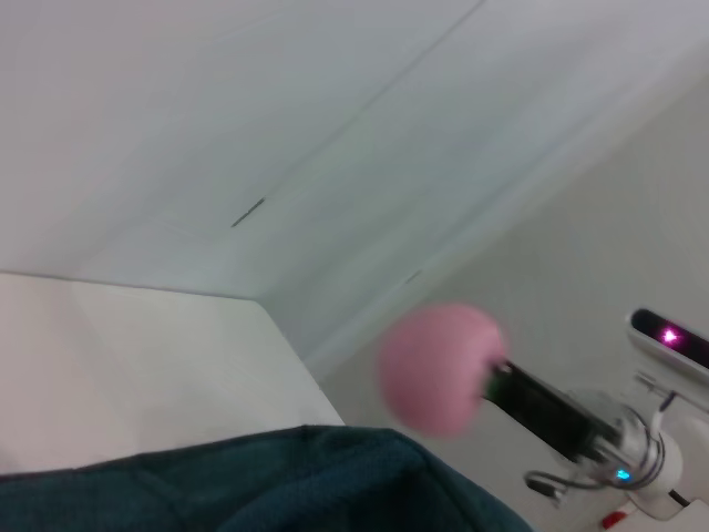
Is the spot at <246, 439> nearer the camera than the spot at <566, 156>, or is it the reverse? the spot at <246, 439>
Quick one: depth of the spot at <566, 84>? 89.4 centimeters
The spot at <626, 190> is how far from the camera? 146.8 centimeters
